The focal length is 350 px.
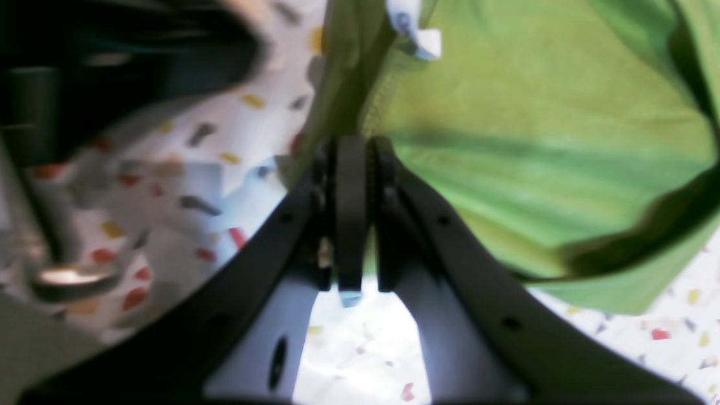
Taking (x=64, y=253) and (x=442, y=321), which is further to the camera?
(x=64, y=253)

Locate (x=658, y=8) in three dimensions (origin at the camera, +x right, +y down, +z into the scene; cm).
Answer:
(15.1, -9.8, 17.3)

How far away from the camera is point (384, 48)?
152 millimetres

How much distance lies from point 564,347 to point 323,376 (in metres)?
0.175

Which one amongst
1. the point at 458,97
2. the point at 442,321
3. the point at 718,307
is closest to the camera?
the point at 442,321

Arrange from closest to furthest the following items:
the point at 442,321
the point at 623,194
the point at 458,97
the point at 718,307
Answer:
the point at 442,321
the point at 458,97
the point at 623,194
the point at 718,307

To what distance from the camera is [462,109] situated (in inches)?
6.37

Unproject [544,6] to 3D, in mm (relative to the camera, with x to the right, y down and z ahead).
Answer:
(90, -96, 169)

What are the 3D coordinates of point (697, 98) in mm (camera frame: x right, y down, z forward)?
(181, -56, 185)

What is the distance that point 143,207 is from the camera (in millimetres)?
171

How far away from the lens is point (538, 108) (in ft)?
0.555

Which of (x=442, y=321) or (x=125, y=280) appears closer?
(x=442, y=321)

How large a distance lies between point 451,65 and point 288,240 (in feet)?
0.417

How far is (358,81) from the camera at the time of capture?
0.512ft

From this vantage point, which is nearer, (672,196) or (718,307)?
(672,196)

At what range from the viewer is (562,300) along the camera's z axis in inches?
7.73

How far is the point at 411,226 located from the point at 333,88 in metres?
0.099

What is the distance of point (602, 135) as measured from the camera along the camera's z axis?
173mm

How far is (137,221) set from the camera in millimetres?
172

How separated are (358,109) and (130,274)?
138mm

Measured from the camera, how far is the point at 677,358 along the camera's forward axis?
0.775 ft

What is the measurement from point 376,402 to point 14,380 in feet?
0.613

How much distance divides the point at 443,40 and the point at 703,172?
16.4 centimetres
